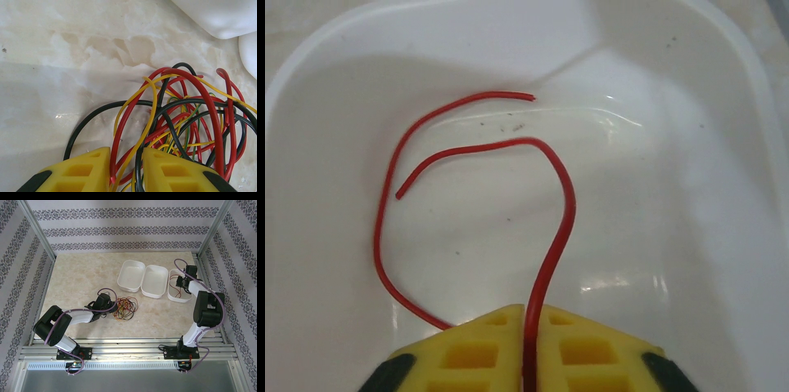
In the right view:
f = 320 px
* **the white tray at (691, 163) left/right of gripper:** right
* **the white tray at (691, 163) along-axis offset from the fingertips:** 0.056 meters
* **Aim at the white tray at (691, 163) image vertical direction:** up
